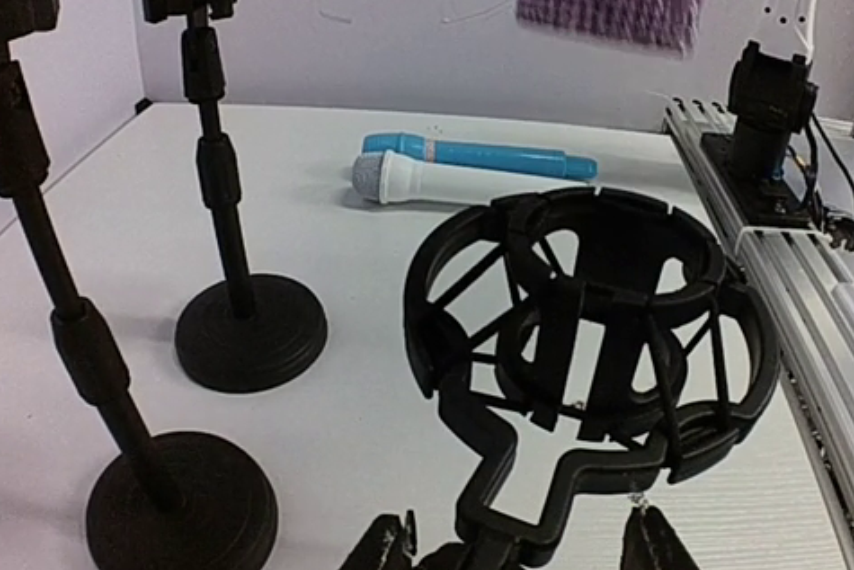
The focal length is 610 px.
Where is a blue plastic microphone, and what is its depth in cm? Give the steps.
Location: (495, 157)
Opposite edges: (364, 140), (597, 169)
Span in pixels = √((597 - 364)² + (169 - 140)²) = 235 px
True span ≈ 23.4 cm
Depth = focal length × true span / span in pixels = 610 × 23.4 / 235 = 60.7 cm
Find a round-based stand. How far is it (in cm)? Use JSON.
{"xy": [184, 560], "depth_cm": 23.9}
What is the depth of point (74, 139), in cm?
61.2
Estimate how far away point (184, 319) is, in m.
0.381
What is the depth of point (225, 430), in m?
0.326
